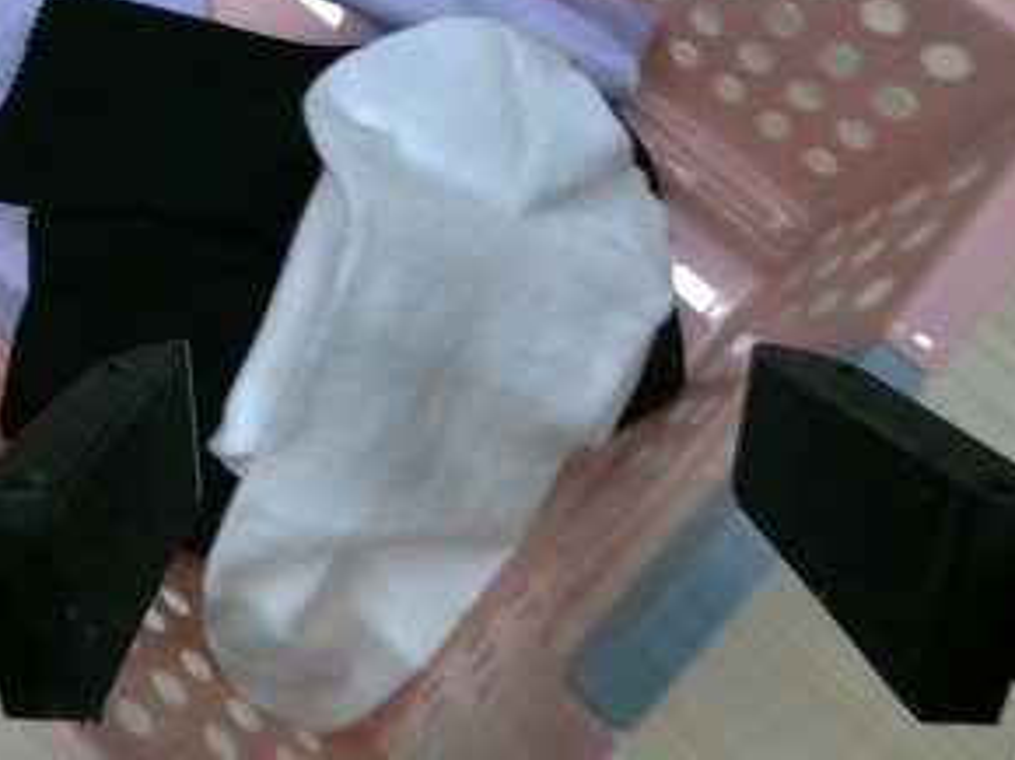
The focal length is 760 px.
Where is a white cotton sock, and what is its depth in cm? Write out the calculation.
Pixel: (470, 302)
Edge pixels: (259, 335), (607, 432)
Apparent size = sqrt((607 - 259)^2 + (432 - 335)^2) = 361 px
True size ≈ 8.5 cm
Distance from the camera = focal length * true size / apparent size = 760 * 8.5 / 361 = 17.9 cm
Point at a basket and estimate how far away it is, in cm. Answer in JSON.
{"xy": [862, 113], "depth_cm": 17.2}
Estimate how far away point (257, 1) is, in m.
0.233
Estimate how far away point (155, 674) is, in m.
0.154
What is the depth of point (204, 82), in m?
0.214
